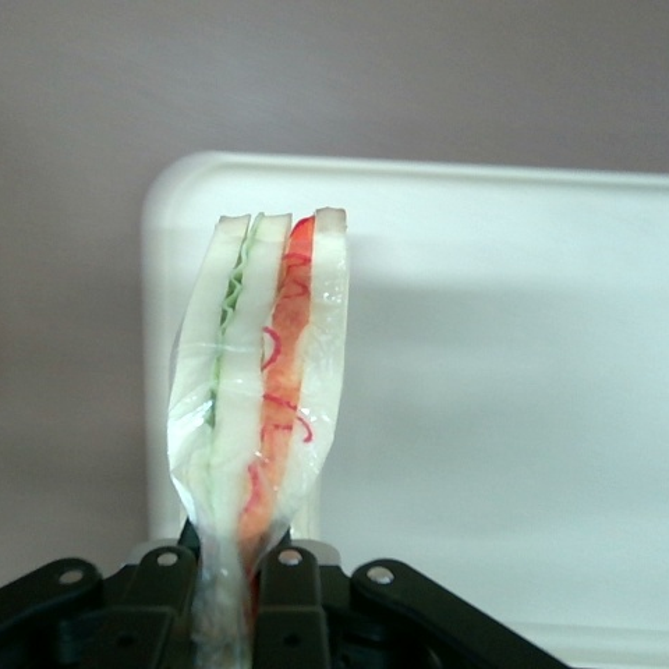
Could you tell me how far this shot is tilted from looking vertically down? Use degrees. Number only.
14
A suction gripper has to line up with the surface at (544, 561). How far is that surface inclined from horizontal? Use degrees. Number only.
1
